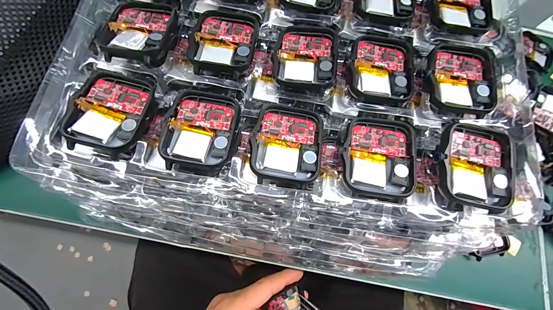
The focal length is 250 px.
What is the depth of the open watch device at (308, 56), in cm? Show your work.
Opposite edges: (304, 25), (304, 92)
Physical size ≈ 4.1 cm
Size in pixels = 92 - 25 = 67 px
Distance = focal length × physical size / size in pixels = 250 × 4.1 / 67 = 15.3 cm
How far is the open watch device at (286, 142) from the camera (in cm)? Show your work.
Opposite edges: (286, 106), (286, 186)
Physical size ≈ 4.4 cm
Size in pixels = 186 - 106 = 80 px
Distance = focal length × physical size / size in pixels = 250 × 4.4 / 80 = 13.8 cm
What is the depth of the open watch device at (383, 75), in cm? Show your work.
Opposite edges: (379, 35), (379, 105)
Physical size ≈ 4.2 cm
Size in pixels = 105 - 35 = 70 px
Distance = focal length × physical size / size in pixels = 250 × 4.2 / 70 = 15.0 cm
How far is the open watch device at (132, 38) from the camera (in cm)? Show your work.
Opposite edges: (96, 34), (178, 33)
Physical size ≈ 4.9 cm
Size in pixels = √((178 - 96)² + (34 - 33)²) = 82 px
Distance = focal length × physical size / size in pixels = 250 × 4.9 / 82 = 14.9 cm
